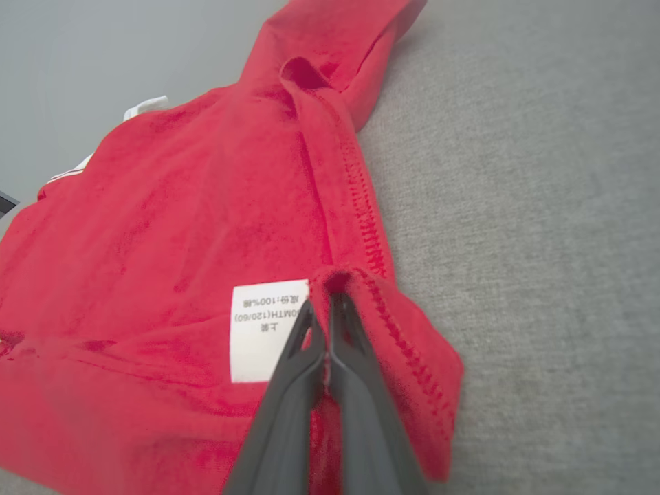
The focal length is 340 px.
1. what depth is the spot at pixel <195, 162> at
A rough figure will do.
Around 200 millimeters.
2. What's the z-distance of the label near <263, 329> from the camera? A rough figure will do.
Around 106 millimeters.
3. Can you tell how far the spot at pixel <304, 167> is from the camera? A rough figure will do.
Around 131 millimeters.
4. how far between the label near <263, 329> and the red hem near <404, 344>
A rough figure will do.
Around 46 millimeters.
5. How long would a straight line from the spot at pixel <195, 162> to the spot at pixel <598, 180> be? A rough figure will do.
Around 188 millimeters.
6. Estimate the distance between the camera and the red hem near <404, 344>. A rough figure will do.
Around 85 millimeters.
